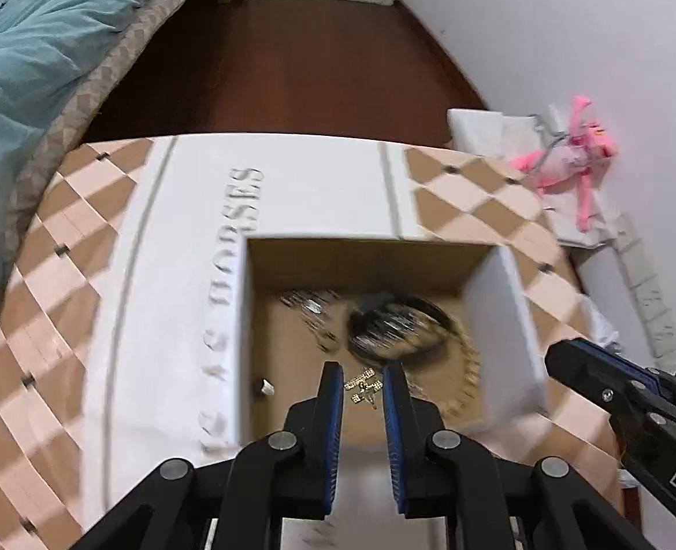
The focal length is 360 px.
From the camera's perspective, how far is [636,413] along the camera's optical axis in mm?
80

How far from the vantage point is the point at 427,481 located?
0.066 m

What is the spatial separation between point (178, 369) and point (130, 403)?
0.151ft

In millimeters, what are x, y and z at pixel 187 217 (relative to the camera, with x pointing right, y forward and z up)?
(-132, 289, 50)

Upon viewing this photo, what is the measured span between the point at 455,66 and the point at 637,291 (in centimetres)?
122.8

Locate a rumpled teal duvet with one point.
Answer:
(11, 58)

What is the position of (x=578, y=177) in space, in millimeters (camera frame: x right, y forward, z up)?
(597, 718, 248)

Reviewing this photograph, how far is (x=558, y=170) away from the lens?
28.34 inches

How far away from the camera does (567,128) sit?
747 millimetres

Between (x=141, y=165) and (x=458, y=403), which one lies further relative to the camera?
(x=141, y=165)

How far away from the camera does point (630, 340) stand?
63.3 centimetres

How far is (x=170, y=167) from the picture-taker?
314 mm

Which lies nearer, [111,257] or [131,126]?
[111,257]

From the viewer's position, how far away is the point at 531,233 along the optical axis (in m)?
0.342

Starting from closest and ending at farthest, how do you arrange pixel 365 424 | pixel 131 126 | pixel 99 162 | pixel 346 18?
pixel 365 424 < pixel 99 162 < pixel 131 126 < pixel 346 18

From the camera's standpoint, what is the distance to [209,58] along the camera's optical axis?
1213 millimetres

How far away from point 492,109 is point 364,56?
0.625 meters

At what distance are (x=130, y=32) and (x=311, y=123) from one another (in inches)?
26.19
